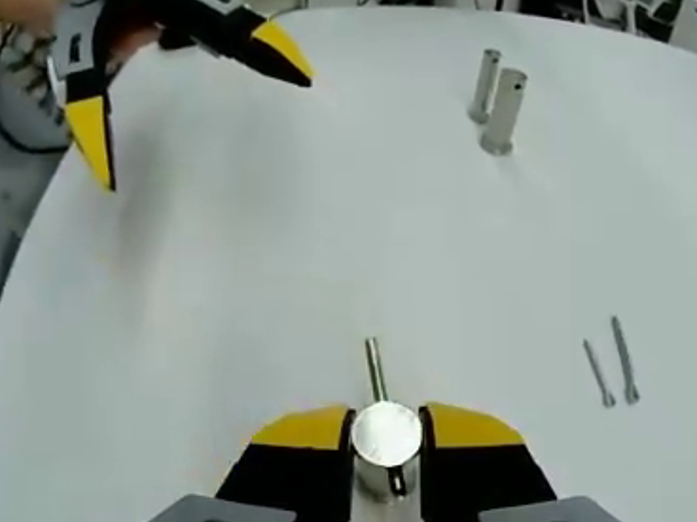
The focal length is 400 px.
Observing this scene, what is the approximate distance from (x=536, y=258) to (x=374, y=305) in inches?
4.03

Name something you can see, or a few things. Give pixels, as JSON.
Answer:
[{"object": "cotter pin", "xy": [372, 365]}]

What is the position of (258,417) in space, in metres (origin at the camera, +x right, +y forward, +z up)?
(-0.041, 0.167, -0.070)

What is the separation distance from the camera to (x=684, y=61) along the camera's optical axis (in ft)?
1.660

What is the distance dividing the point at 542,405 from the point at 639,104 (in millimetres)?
398

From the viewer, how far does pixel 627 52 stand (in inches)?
18.53

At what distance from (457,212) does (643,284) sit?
0.433ft

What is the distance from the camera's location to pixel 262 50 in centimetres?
20.2

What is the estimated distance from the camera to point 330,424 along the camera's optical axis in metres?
0.100

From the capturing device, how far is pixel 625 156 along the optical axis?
0.287 m

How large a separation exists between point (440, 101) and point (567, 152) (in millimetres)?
120

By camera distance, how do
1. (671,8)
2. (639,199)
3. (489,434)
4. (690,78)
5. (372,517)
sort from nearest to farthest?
(489,434) → (372,517) → (639,199) → (690,78) → (671,8)

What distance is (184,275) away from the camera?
0.703 ft

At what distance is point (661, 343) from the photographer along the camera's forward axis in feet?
0.584

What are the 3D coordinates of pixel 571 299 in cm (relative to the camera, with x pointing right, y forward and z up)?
(12.4, 20.1, -2.4)

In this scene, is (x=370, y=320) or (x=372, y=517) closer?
(x=372, y=517)

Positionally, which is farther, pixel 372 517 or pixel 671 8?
pixel 671 8

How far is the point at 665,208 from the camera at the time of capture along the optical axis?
0.246 m
